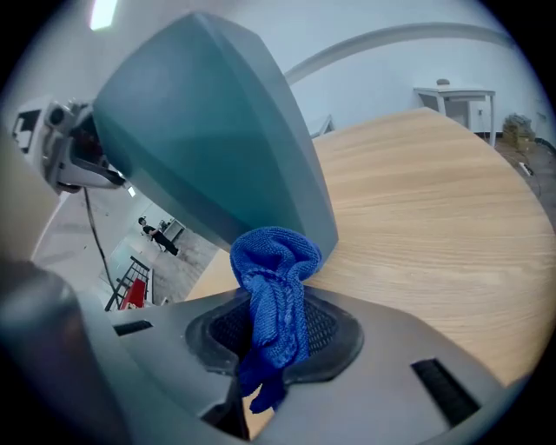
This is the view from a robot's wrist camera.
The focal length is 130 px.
What distance is the bright blue knitted cloth at column 274, row 296 from the camera at? (in cm) Leave out the unit. -> 7.6
Can you measure the bright blue knitted cloth at column 274, row 296 to pixel column 289, row 320? (in cm) Leave out the unit. -> 1.7
Of pixel column 194, row 276 and pixel column 289, row 255, which sits deeper in the scene? -> pixel column 194, row 276
Depth of pixel column 332, row 137 from the viewer? (in cm) Leave out the unit. -> 60.4
